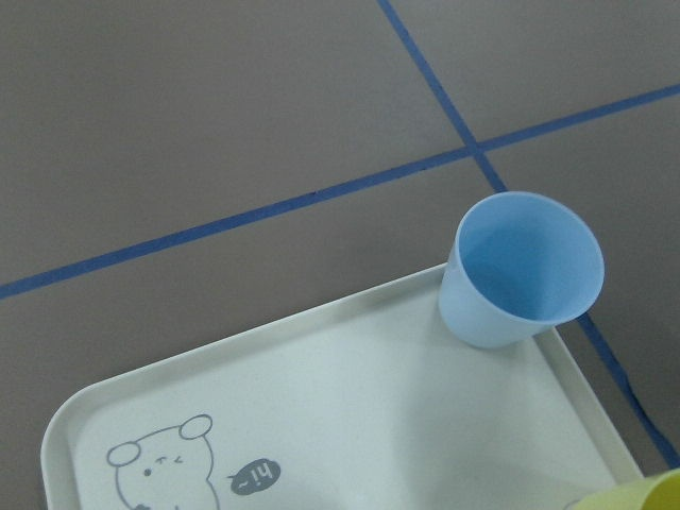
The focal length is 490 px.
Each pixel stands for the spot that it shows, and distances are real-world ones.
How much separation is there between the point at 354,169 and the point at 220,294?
136 mm

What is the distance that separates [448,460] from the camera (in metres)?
0.286

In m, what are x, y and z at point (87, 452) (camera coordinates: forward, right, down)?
(0.276, -0.142, 0.109)

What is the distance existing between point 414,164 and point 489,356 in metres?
0.154

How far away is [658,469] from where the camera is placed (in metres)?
0.292

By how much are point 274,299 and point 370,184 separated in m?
0.113

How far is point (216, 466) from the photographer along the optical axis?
0.277 meters

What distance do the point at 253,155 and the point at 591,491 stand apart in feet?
1.021

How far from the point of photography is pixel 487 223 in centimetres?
28.1

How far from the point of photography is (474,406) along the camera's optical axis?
30.0 cm

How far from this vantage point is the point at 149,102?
0.389 meters

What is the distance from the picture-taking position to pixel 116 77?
1.306 feet

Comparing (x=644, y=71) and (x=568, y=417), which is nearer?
(x=568, y=417)

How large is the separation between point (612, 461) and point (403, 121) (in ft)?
0.902

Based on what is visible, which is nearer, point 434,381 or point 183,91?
point 434,381

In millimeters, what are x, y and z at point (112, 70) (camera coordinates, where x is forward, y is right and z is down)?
(401, -186, -152)

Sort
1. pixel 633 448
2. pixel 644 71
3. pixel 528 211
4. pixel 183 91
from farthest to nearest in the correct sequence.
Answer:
pixel 644 71 > pixel 183 91 > pixel 633 448 > pixel 528 211

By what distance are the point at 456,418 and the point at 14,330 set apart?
0.277 meters

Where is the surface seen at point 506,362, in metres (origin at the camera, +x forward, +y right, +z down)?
(0.313, 0.105, 0.066)

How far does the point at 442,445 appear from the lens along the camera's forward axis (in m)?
0.290

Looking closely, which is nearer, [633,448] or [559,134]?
[633,448]

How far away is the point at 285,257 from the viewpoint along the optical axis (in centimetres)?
33.8

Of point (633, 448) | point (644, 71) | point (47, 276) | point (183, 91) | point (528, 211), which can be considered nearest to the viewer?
point (528, 211)
